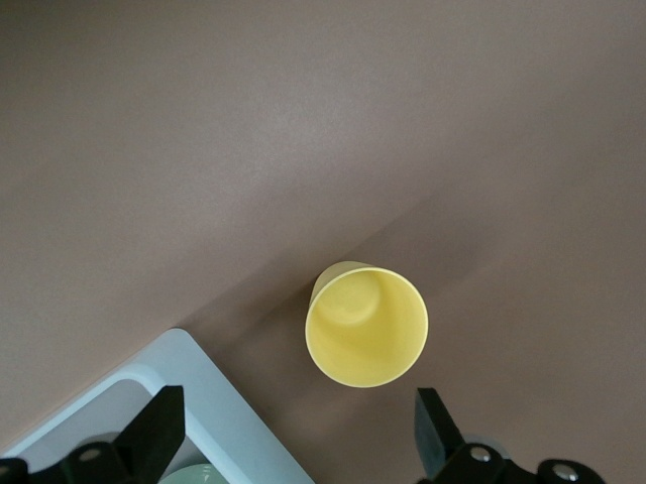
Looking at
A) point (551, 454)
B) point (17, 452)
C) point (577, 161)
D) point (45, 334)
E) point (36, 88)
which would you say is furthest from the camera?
point (551, 454)

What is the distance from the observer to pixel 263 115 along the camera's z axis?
29.7 centimetres

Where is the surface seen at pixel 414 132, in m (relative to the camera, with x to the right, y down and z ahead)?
(0.070, -0.091, 0.311)

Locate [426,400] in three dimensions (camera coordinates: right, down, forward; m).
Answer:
(0.035, 0.054, 0.136)

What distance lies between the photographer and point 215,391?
0.28m

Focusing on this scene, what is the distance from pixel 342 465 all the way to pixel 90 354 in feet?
0.76

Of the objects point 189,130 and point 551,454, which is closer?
point 189,130

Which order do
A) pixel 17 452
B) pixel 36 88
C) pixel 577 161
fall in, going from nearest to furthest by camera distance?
pixel 17 452
pixel 36 88
pixel 577 161

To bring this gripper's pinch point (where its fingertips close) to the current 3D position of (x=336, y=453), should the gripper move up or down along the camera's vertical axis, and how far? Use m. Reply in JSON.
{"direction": "down", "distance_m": 0.119}

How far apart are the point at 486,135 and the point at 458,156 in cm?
2.8

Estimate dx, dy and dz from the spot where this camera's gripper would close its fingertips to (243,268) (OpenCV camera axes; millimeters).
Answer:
(-55, -44, 147)

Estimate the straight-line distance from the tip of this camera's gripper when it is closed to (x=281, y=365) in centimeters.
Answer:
16.7

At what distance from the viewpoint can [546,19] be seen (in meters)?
0.31

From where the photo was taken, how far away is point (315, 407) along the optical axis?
333 mm

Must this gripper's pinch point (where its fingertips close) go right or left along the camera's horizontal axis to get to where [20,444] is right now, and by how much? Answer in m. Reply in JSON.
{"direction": "left", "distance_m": 0.152}

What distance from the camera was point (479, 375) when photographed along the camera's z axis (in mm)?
345

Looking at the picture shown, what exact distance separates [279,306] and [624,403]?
33.6cm

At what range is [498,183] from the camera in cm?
32.4

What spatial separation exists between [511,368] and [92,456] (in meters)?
0.34

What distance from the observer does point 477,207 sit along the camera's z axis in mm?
325

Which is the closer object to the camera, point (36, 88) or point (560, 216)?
point (36, 88)

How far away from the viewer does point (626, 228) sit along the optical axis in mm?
341

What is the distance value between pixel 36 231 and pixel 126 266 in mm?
69

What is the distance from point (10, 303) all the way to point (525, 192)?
0.42 metres

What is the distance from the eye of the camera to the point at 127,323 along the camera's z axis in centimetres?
30.7

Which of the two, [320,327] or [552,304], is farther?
[552,304]

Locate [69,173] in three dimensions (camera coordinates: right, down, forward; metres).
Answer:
(-0.191, -0.054, 0.288)
